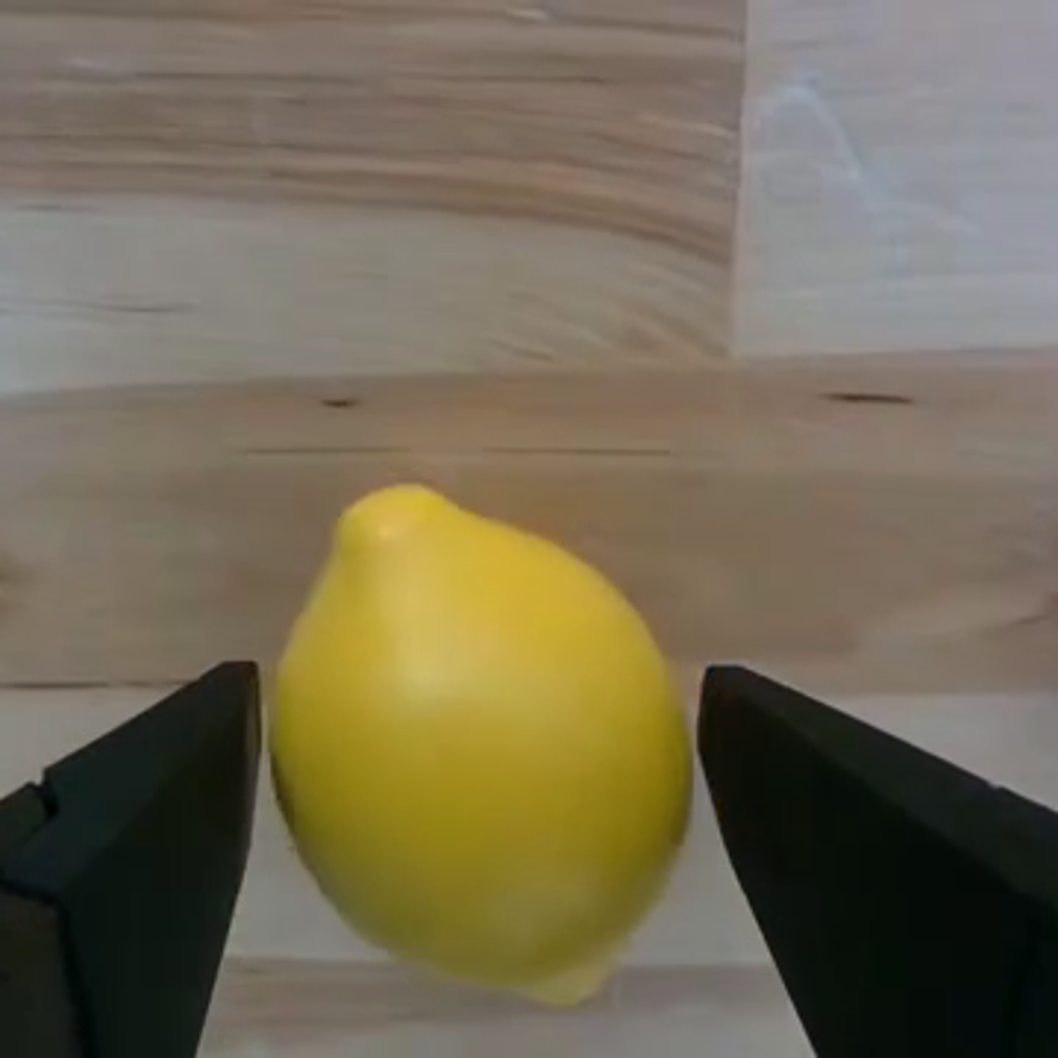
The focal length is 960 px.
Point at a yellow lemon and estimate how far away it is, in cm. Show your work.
Location: (477, 739)
Opposite edges: (279, 665), (684, 838)
Apparent span = √((684 − 279)² + (838 − 665)²) = 440 px
Real span ≈ 5.1 cm
Depth = focal length × real span ÷ apparent span = 960 × 5.1 ÷ 440 = 11.1 cm
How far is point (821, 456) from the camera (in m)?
0.123
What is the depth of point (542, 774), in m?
0.101
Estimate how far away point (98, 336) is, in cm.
12.1
